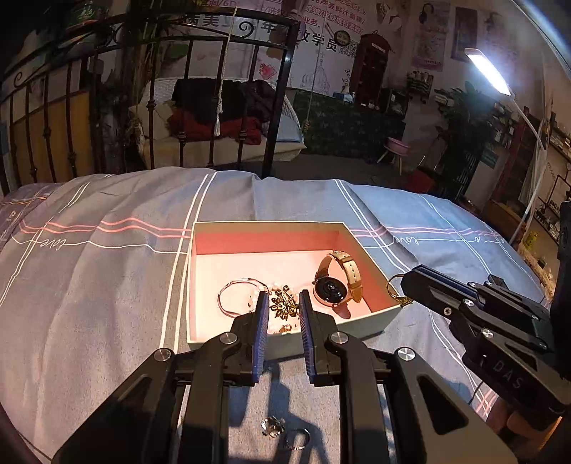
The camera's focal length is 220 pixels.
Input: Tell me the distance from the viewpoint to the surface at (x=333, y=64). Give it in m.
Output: 2.08 meters from the camera.
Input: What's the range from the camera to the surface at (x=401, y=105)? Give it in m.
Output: It's about 2.45 meters away.
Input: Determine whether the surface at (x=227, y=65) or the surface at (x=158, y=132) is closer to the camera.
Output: the surface at (x=158, y=132)
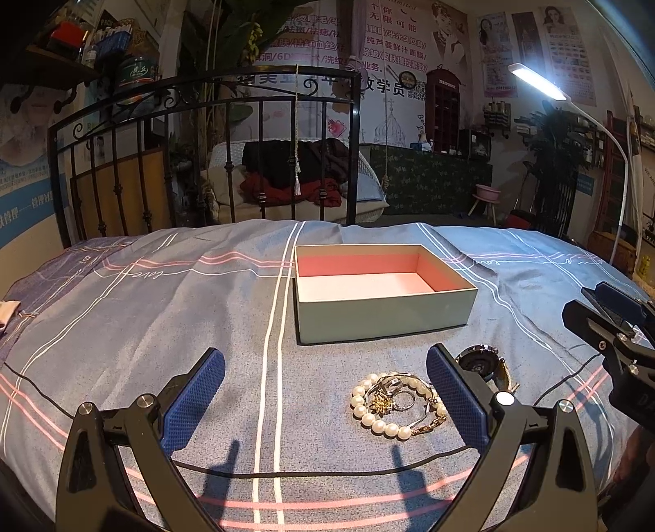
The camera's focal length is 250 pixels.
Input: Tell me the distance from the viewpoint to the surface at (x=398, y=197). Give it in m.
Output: 2.43 meters from the camera.
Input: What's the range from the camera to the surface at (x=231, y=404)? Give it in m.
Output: It's about 0.16 meters away.
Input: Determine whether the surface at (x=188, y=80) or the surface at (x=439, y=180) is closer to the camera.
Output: the surface at (x=188, y=80)
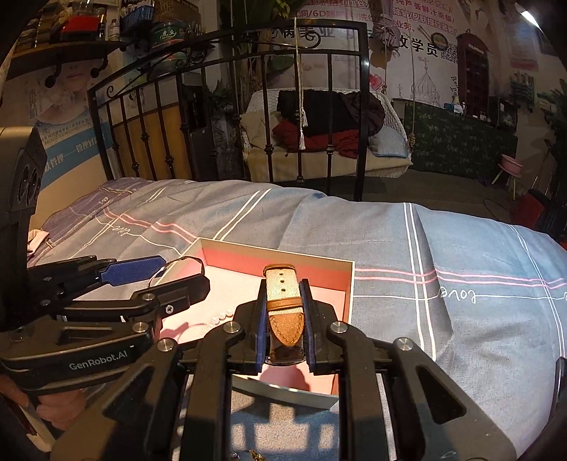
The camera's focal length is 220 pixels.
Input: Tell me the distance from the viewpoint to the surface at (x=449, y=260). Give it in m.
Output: 0.25 meters from the camera.
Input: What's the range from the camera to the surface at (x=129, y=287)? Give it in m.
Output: It's about 0.24 meters away.
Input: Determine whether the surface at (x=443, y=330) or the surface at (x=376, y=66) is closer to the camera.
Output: the surface at (x=443, y=330)
